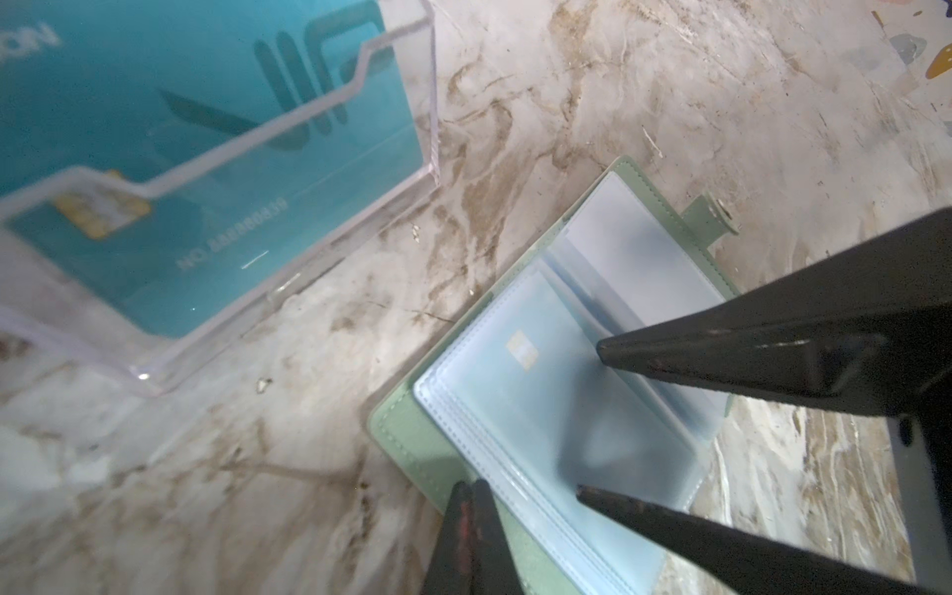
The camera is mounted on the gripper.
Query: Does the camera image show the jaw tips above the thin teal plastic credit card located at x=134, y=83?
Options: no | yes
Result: no
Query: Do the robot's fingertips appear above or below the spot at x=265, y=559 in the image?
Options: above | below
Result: above
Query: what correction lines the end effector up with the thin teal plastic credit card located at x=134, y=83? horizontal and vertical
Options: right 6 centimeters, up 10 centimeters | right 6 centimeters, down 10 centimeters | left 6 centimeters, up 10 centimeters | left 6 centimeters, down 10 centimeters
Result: left 6 centimeters, up 10 centimeters
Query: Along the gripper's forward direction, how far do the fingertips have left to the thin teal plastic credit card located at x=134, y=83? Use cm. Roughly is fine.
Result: 1 centimeter
